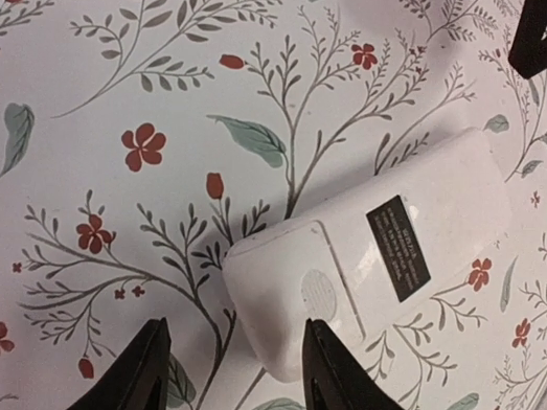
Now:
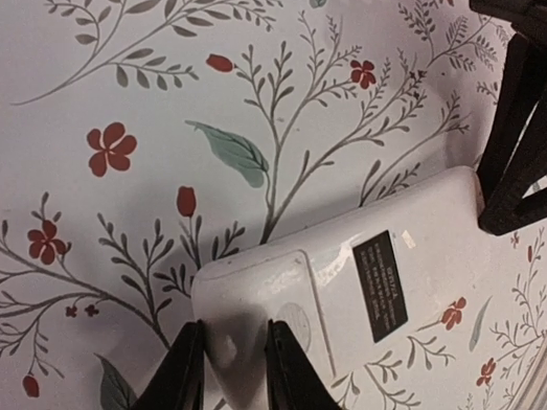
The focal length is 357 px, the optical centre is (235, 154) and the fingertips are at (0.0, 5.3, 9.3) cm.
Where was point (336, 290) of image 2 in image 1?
[354, 254]
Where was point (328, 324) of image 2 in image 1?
[352, 287]
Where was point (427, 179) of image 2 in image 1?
[436, 145]
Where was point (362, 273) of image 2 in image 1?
[378, 237]
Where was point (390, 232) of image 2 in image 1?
[401, 196]
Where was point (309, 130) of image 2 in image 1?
[319, 112]
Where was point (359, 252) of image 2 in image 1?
[373, 217]
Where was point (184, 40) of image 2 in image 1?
[197, 45]
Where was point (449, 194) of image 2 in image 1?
[459, 156]
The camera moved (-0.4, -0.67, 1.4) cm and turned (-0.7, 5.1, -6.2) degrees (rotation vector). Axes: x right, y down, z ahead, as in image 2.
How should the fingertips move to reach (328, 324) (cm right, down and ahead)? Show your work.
Same point in image 1: (352, 287)
Lens distortion: too large to triangulate
Estimated depth ≈ 10.0 cm
Right of the camera ≈ 2.9 cm
Down from the camera ≈ 5.3 cm
Offset = (right, down, depth) - fingertips = (2.9, 5.3, 10.0) - (0.0, 5.3, 9.3) = (2.9, 0.0, 0.7) cm
Would the fingertips close on that exact spot? maybe
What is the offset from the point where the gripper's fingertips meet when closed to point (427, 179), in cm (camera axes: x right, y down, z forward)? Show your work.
Same point in image 1: (436, 145)
Lens distortion: too large to triangulate
Estimated depth ≈ 13.0 cm
Right of the camera ≈ 7.8 cm
Down from the camera ≈ 1.0 cm
Offset = (right, down, depth) - fingertips = (7.8, 1.0, 13.0) - (0.0, 5.3, 9.3) = (7.8, -4.3, 3.7) cm
Would the fingertips close on that exact spot? no
